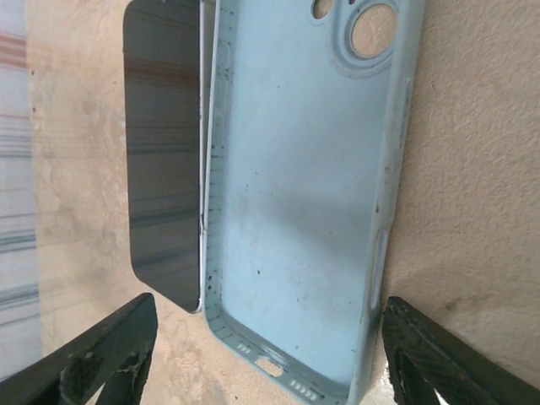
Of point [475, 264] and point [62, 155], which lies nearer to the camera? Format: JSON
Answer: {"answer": "point [475, 264]"}
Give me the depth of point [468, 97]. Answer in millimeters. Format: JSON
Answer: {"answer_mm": 79}
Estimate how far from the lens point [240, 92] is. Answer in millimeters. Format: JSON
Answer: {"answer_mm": 126}
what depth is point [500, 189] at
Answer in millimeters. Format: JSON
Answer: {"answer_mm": 76}
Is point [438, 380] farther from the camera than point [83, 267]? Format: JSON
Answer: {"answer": false}
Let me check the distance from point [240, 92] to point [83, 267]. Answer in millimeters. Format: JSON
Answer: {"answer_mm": 225}
